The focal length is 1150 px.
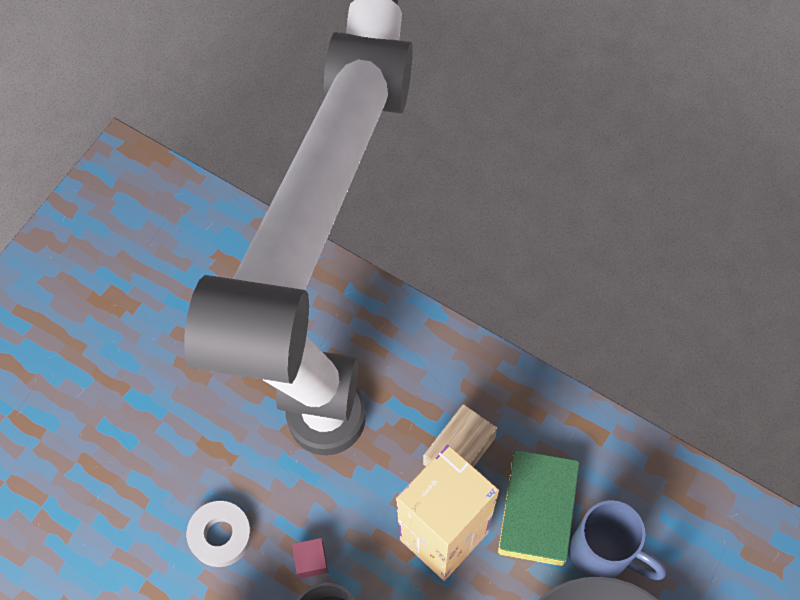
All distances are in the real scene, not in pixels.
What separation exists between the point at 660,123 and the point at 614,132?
10.6cm

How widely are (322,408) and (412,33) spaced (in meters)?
1.65

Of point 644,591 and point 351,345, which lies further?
point 351,345

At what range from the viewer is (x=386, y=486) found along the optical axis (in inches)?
51.19

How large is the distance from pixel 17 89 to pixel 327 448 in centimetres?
168.9

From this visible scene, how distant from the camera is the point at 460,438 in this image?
1.28 metres

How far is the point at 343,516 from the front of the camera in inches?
50.70

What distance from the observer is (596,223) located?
8.090ft

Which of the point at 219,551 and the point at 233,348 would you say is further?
the point at 219,551

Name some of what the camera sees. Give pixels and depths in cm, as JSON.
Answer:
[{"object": "block", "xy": [464, 436], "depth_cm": 127.7}, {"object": "sponge", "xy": [539, 507], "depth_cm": 125.6}]

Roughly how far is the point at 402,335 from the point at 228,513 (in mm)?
292

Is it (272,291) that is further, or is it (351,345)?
(351,345)

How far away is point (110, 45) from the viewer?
267.1 cm

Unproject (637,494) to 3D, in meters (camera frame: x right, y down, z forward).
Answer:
(0.268, 0.219, 1.291)

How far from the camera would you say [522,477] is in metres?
1.27

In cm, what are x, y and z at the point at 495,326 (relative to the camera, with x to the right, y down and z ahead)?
(19.8, 5.5, 237.7)

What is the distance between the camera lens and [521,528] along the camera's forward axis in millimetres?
1247

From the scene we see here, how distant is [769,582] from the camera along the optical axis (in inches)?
49.23
